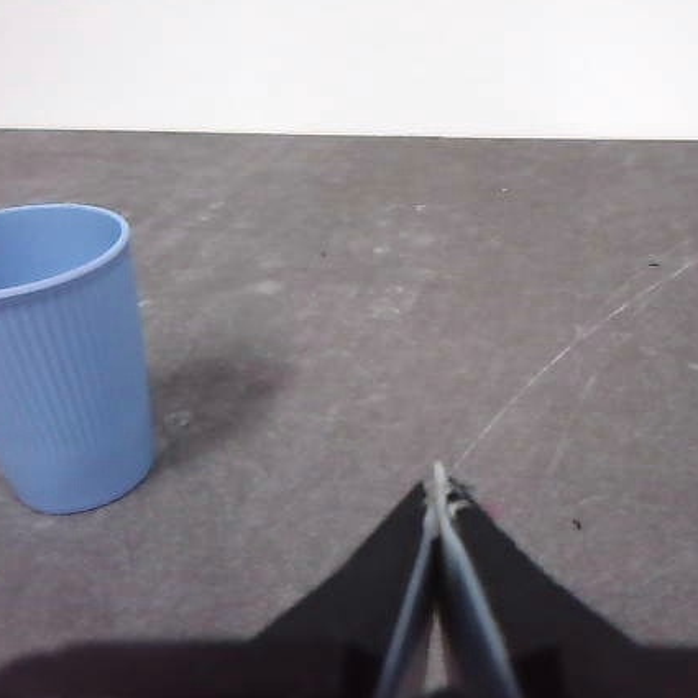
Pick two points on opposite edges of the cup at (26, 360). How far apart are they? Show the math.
Real size ~ 12.4 cm
Opposite edges: (6, 208), (47, 512)
Size in the image = sqrt((47 - 6)**2 + (512 - 208)**2) = 307 px
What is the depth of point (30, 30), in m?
0.707
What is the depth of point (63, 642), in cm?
25.2
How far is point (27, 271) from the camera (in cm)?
31.1
